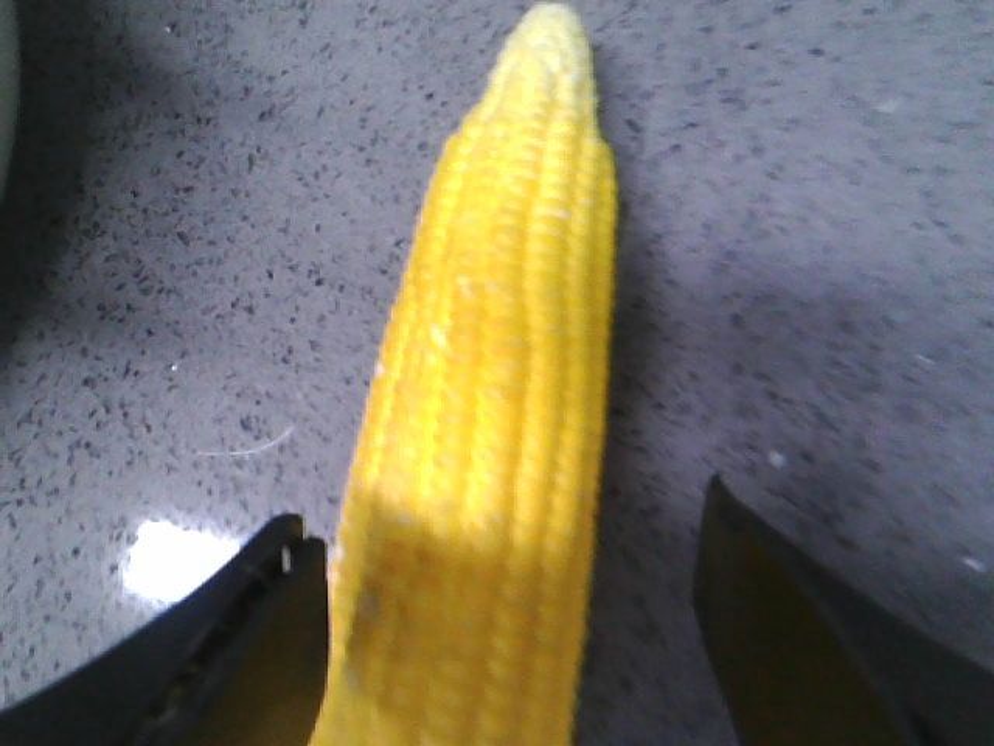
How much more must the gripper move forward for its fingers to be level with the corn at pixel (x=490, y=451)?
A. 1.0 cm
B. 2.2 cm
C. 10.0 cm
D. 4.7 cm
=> B. 2.2 cm
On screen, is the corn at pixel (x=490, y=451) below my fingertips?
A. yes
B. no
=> B. no
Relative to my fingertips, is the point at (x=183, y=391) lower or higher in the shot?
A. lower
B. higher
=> B. higher
